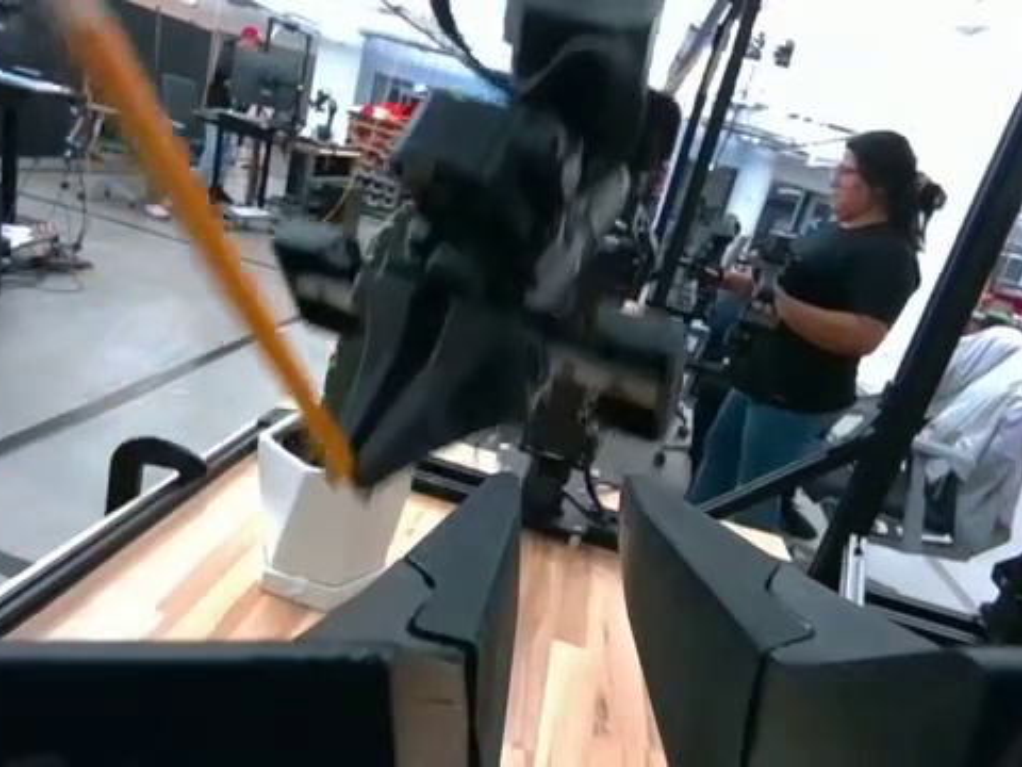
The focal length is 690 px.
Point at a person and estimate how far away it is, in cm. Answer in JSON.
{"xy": [810, 339], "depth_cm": 190.1}
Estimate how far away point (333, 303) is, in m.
0.330
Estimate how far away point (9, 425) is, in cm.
245.2
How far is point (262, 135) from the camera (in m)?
5.502
